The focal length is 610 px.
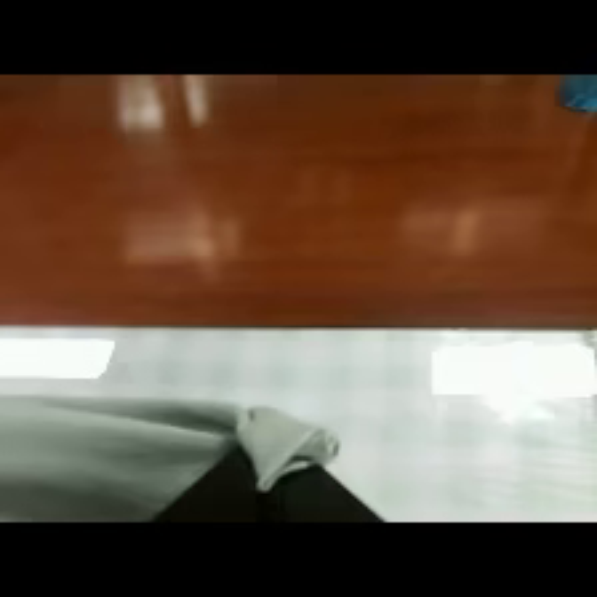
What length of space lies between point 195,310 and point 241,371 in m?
0.122

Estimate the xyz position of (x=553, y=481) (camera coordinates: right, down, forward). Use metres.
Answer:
(0.321, 0.164, 0.671)

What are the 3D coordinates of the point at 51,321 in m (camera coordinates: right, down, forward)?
(-0.301, -0.015, 0.888)

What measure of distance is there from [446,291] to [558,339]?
150mm

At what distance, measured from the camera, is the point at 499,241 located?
29.36 inches

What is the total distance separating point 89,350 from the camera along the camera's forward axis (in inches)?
32.97

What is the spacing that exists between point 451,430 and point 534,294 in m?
0.208

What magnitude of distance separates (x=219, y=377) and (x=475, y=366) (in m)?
0.322

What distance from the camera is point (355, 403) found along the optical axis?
75.0 centimetres

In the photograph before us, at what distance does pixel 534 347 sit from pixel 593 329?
78 mm

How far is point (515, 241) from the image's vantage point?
74.2 cm

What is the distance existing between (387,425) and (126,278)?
402mm

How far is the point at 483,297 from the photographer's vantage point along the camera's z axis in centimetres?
78.1

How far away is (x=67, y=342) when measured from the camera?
33.48 inches

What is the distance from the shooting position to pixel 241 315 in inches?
33.16

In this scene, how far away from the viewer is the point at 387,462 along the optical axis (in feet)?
2.322

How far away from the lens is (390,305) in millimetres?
806

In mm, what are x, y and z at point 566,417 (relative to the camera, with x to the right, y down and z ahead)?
(356, 99, 710)
